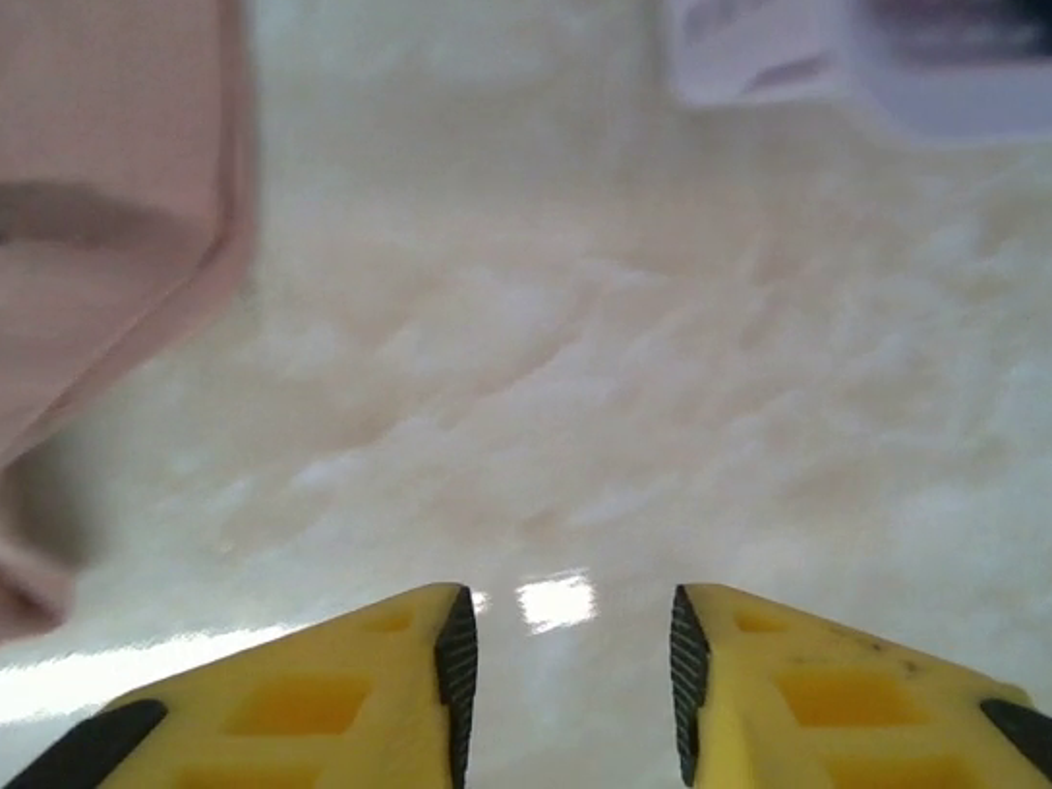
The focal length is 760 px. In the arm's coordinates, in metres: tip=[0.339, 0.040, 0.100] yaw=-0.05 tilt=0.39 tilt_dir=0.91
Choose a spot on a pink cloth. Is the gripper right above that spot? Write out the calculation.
Pink cloth: at (103, 194)
Going straight down, the gripper lands at: (484, 429)
Gap right in the picture ≈ -0.078 m
Gap up in the picture ≈ 0.055 m
Picture right, in the arm's axes = (cos(yaw), sin(yaw)) = (cos(-0.05), sin(-0.05)) = (0.999, -0.050)
Picture up, in the arm's axes = (-sin(yaw), cos(yaw)) = (0.050, 0.999)
Move = gap right × picture right + gap up × picture up = -0.078 × (0.999, -0.050) + 0.055 × (0.050, 0.999) = (-0.075, 0.059) m
Target = tip + move = (0.339, 0.040) + (-0.075, 0.059) = (0.264, 0.099) m
Length of the move = √((-0.075)² + 0.059²) = 0.095 m
Lined up (within 0.02 m)? 0.095 ≥ 0.02, so no
